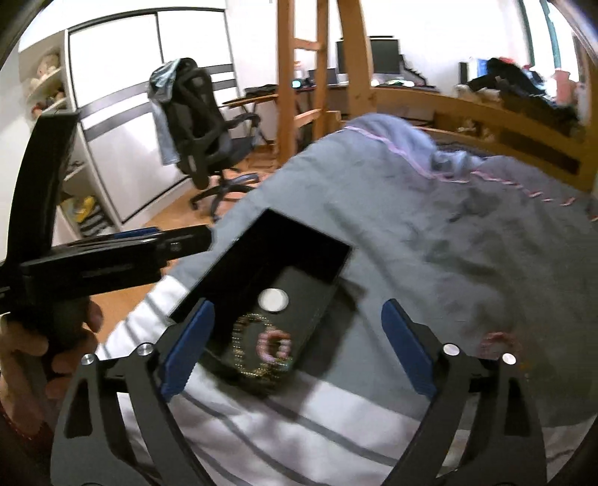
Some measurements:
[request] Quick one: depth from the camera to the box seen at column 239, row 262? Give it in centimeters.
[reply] 26.1 cm from the camera.
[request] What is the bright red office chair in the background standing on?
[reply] The office chair is black, not red, and it stands on a brown floor.
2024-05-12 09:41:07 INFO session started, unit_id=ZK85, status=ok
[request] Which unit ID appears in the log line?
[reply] ZK85
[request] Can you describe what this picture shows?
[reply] A gripper is over a bed with grey and white bedding, where an open black box holds beaded bracelets and a round white object, with a desk, an office chair and a wardrobe in the background.
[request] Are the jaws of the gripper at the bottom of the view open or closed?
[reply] The gripper is open, with its two jaws apart.
